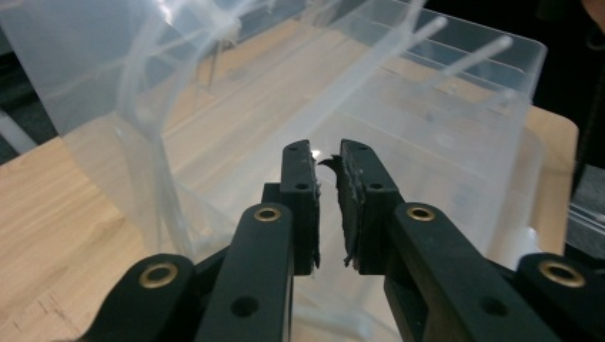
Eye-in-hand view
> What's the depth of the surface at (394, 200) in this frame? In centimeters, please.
About 8.4 centimeters.
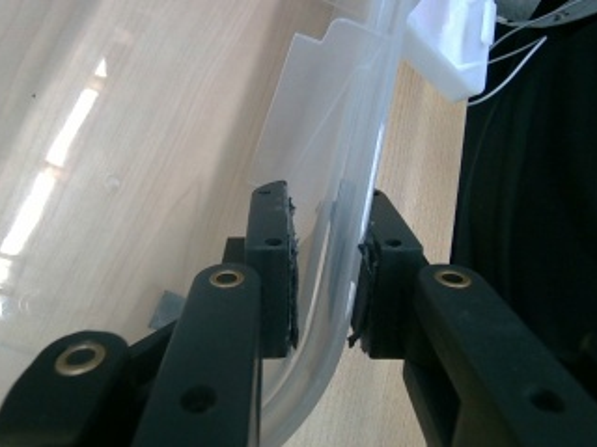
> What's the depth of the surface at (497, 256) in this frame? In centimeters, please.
About 22.6 centimeters.
